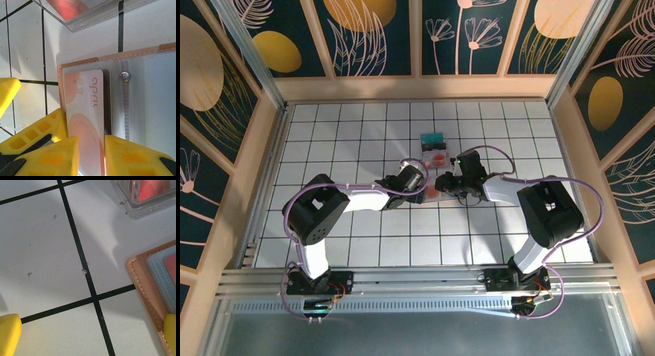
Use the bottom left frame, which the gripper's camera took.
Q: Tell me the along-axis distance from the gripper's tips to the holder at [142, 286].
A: It's 16 millimetres.
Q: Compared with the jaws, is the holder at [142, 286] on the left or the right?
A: right
